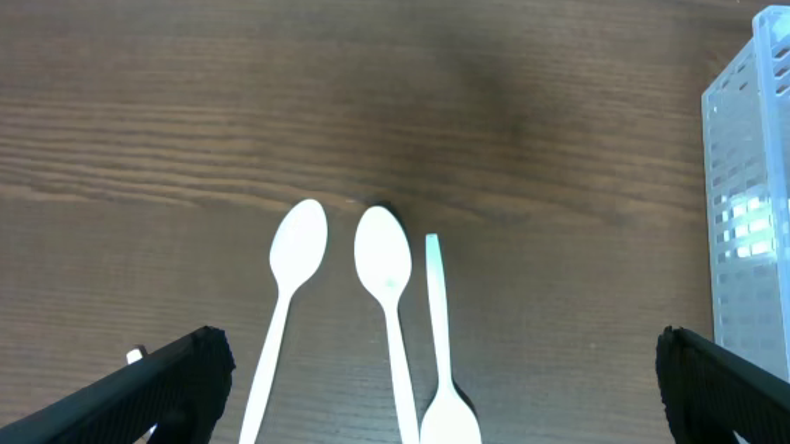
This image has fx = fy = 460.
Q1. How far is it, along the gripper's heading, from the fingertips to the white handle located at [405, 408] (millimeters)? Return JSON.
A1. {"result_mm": 131}

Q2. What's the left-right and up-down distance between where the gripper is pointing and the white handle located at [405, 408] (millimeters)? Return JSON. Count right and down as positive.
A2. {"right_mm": -21, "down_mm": 182}

